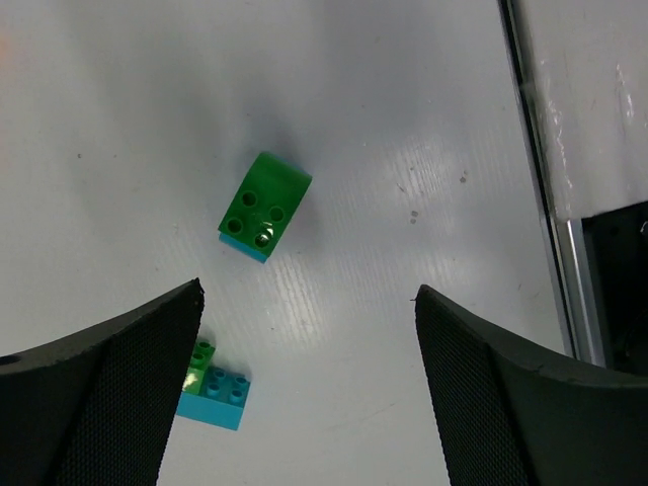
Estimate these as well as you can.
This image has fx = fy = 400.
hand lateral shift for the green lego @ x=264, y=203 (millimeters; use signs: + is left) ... 25
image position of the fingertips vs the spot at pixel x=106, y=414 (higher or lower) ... higher
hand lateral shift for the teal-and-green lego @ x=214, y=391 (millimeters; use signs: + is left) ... 67
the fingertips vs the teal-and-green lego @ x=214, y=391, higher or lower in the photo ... higher
